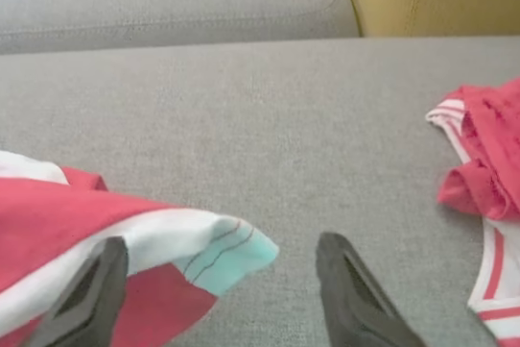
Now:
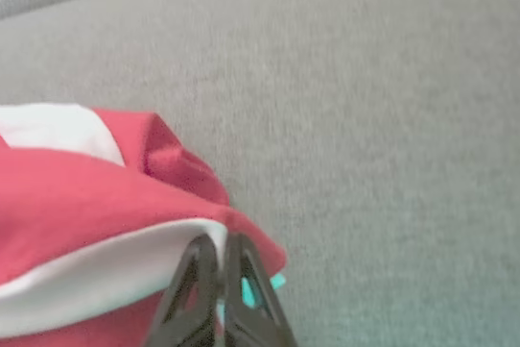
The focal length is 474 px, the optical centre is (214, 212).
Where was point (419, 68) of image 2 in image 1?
[306, 175]
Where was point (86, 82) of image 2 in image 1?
[43, 137]
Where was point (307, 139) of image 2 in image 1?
hidden
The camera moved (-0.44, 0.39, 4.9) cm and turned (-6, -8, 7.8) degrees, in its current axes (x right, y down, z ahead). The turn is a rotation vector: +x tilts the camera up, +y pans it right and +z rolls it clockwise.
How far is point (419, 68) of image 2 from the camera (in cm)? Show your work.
Match in image 1: (306, 175)
Lens distortion: small
With the camera's turn undone = (306, 175) rotated by (6, 8, -7.8) degrees = (369, 105)
Shift in x = 369 - 419 = -50 px
Pixels from centre = 369 - 214 = 155 px
Depth = (focal length * move right - pixels from centre * move ahead) / shift = (474 * (-0.44) - 155 * 4.9) / (-50) = (-208.56 - 759.5) / (-50) = -968.06 / (-50) = 19.4 cm
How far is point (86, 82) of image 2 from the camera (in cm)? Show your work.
Match in image 1: (43, 137)
Lens distortion: small
With the camera's turn undone = (43, 137) rotated by (6, 8, -7.8) degrees = (100, 109)
Shift in y = 109 - 82 = 27 px
Pixels from centre = 109 - 212 = -103 px
Depth = (focal length * move down - pixels from centre * move ahead) / shift = (474 * 0.39 - (-103) * 4.9) / 27 = (184.86 - (-504.7)) / 27 = 689.56 / 27 = 25.5 cm
